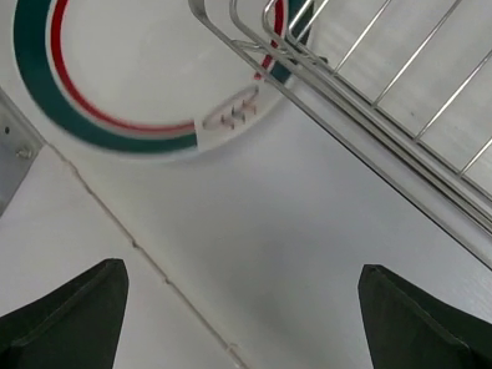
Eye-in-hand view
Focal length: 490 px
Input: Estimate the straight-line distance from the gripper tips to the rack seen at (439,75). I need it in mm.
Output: Something like 195 mm.
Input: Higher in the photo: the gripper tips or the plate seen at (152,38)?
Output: The plate seen at (152,38) is higher in the photo.
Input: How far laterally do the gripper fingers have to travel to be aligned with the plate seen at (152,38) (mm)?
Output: Looks like 65 mm to the left.
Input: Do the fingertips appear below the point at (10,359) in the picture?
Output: No.
